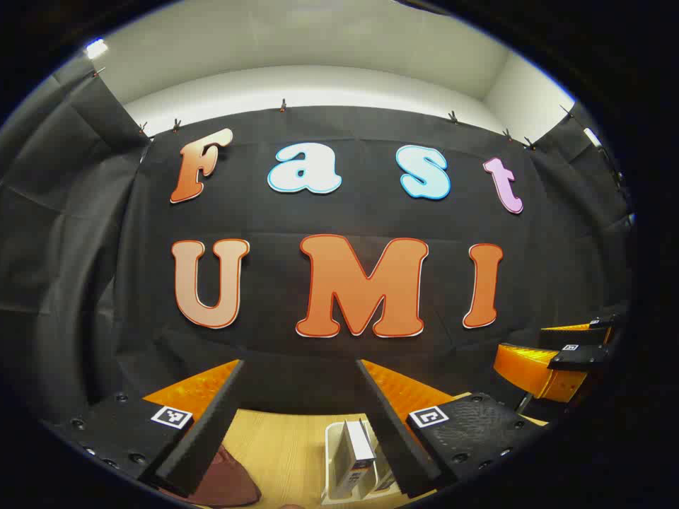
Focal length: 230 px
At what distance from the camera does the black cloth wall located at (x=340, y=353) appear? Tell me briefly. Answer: The range from the camera to the black cloth wall located at (x=340, y=353) is 61.6cm.
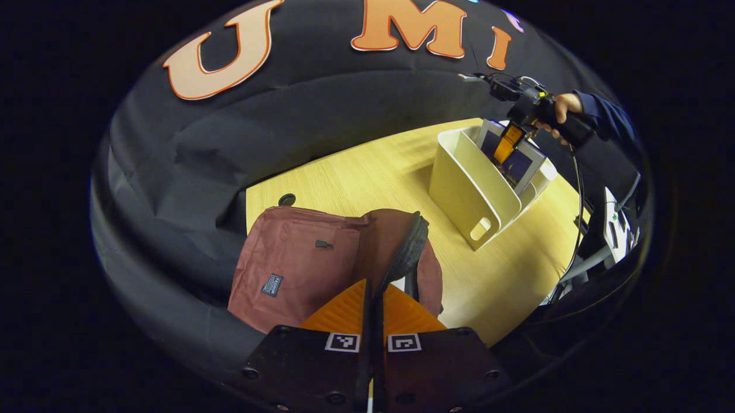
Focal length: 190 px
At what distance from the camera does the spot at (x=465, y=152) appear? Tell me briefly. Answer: The range from the camera to the spot at (x=465, y=152) is 40.3cm.
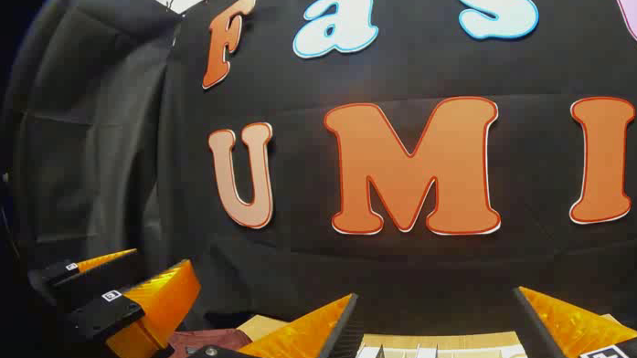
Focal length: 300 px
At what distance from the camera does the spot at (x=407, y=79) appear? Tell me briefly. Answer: The range from the camera to the spot at (x=407, y=79) is 62.2cm.
